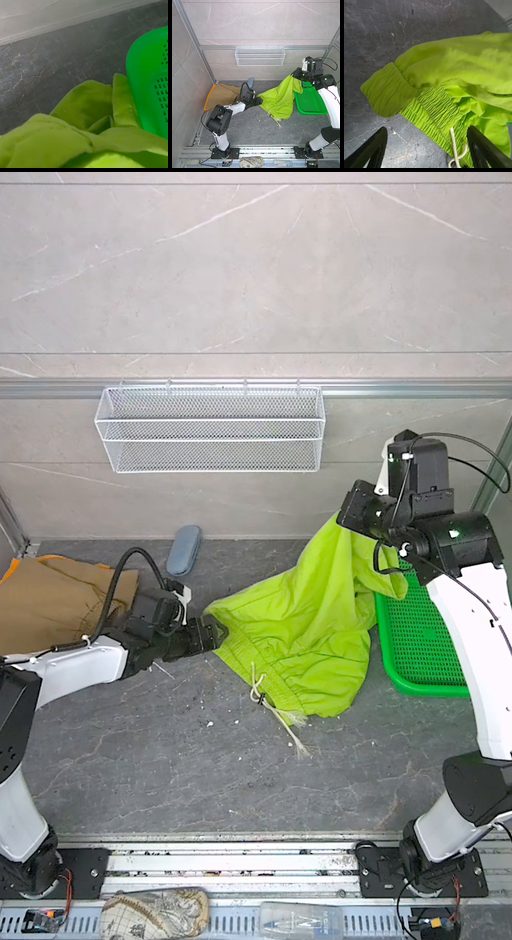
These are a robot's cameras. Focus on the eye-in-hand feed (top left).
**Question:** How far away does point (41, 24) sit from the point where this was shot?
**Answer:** 57.6 centimeters

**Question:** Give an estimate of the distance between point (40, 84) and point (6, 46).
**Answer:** 14.4 centimeters

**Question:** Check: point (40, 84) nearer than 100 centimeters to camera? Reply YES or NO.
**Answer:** YES

